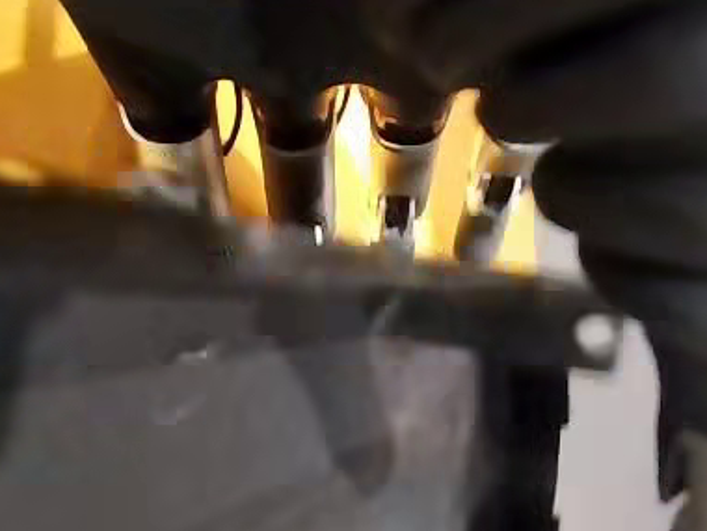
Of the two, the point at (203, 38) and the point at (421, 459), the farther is the point at (421, 459).
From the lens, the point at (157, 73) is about 75 mm away.
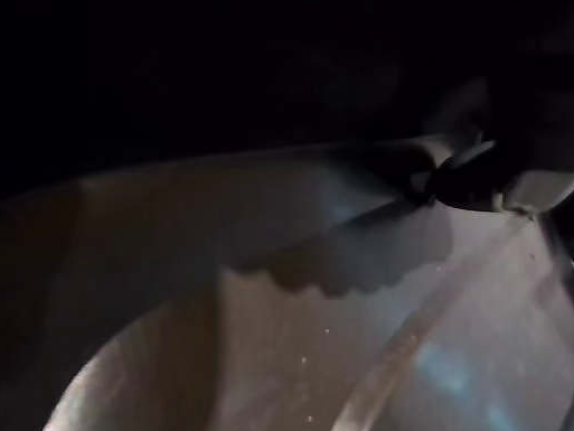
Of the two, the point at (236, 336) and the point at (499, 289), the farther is the point at (499, 289).
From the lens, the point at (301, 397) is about 82 mm away.
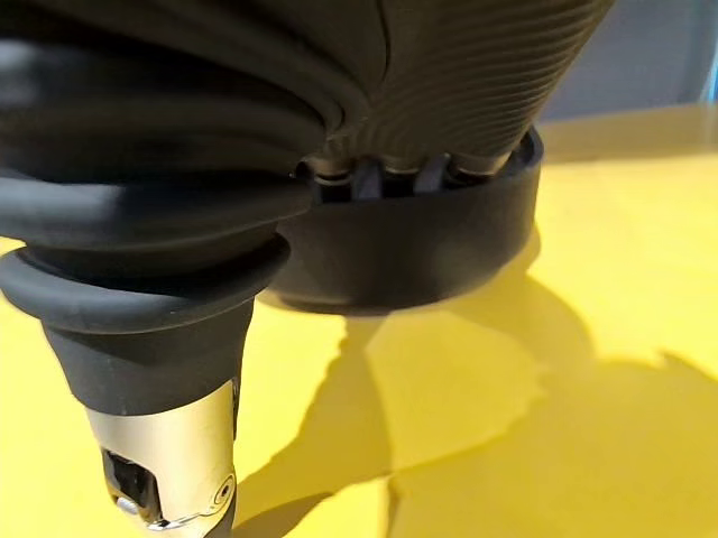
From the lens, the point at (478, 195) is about 116 mm away.
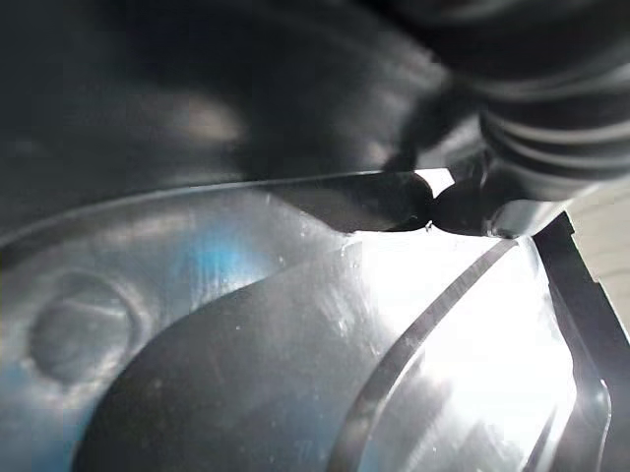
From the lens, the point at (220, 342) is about 88 mm away.
